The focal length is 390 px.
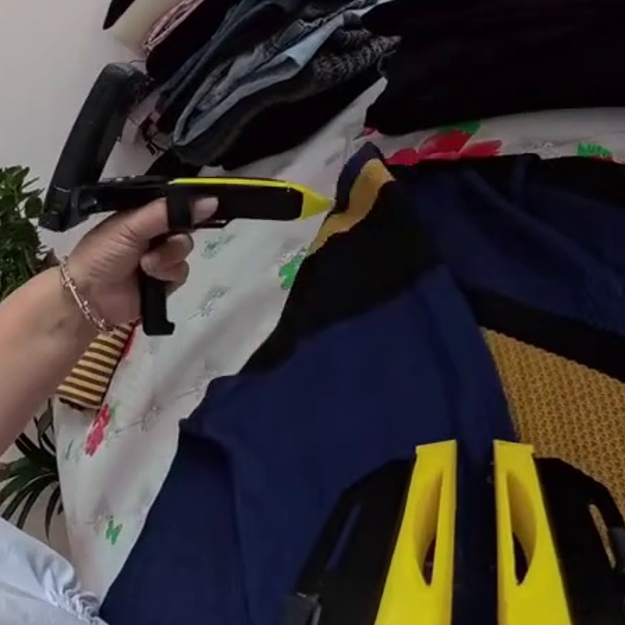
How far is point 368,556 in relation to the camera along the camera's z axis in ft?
0.233

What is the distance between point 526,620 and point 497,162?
26.5 cm

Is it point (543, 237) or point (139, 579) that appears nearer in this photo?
point (543, 237)

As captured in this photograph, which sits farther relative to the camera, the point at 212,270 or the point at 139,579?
the point at 212,270

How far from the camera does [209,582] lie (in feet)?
0.676

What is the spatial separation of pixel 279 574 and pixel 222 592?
5.9 cm

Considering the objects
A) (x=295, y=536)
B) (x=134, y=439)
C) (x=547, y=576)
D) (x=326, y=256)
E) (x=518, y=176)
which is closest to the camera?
(x=547, y=576)

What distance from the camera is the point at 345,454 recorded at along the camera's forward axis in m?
0.182

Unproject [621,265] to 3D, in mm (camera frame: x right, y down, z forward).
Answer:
(137, -33, 148)

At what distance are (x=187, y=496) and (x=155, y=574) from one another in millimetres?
72

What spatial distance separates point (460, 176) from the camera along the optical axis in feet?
0.847

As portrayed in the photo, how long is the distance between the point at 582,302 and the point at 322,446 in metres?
0.145

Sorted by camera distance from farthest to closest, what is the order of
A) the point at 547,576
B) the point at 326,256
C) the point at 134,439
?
the point at 134,439 > the point at 326,256 > the point at 547,576

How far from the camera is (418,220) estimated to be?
0.252 metres

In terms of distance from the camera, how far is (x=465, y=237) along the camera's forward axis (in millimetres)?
223

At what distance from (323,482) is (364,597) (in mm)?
123

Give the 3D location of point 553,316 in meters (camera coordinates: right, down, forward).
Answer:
(0.107, -0.004, 0.158)

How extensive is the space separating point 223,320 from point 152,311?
0.321 ft

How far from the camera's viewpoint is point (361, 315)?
235 mm

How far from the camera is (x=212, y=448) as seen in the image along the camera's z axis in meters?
0.253

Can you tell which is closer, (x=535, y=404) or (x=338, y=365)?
(x=535, y=404)

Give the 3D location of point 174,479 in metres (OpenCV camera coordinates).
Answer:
(-0.113, 0.118, 0.287)

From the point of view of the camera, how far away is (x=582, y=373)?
133 millimetres
